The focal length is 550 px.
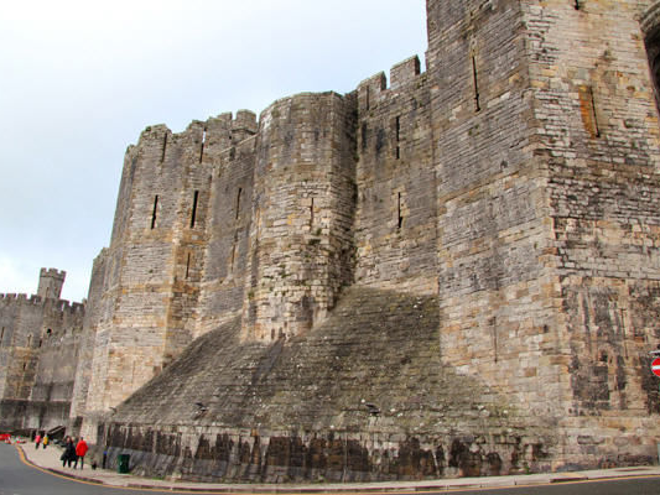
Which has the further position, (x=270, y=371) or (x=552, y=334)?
(x=270, y=371)

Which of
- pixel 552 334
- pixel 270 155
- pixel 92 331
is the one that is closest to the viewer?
pixel 552 334

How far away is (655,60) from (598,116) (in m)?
3.09

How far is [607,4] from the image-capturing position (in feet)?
35.1

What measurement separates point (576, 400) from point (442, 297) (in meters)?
3.31

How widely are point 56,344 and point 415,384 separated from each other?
3242 centimetres

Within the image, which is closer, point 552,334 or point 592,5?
point 552,334

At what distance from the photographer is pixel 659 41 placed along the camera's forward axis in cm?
1126

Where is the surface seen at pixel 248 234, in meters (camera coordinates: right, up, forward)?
(-2.60, 0.41, 17.27)

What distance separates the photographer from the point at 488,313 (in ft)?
32.5

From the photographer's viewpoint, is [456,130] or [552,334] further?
[456,130]

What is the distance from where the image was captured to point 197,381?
553 inches

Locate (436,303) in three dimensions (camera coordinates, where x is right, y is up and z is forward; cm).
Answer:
(226, -120, 1167)

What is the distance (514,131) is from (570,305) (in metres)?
3.38

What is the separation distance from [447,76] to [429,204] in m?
2.91

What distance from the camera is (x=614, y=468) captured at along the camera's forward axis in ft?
25.9

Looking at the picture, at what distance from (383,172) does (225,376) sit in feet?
21.4

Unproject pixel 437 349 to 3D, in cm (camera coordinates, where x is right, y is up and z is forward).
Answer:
(208, -198, 1065)

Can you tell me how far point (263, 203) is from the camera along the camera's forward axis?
14863 millimetres

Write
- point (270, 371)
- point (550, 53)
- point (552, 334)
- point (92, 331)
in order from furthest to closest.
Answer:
point (92, 331), point (270, 371), point (550, 53), point (552, 334)

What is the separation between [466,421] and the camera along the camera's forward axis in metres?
8.92

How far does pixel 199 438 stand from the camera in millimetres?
11688

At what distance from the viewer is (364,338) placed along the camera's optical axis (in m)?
11.9
